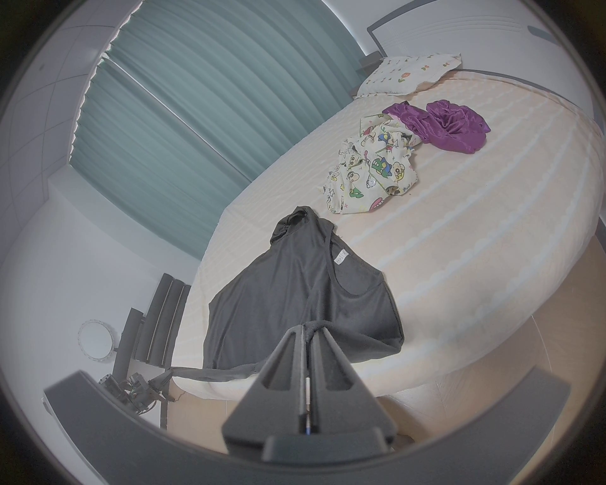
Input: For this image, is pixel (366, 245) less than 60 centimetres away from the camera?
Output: yes
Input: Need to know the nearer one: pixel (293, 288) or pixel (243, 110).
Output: pixel (293, 288)
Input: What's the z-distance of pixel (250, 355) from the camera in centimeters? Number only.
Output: 32.2
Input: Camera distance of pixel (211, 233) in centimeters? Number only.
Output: 218.6
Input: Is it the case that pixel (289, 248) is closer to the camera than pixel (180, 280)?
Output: yes
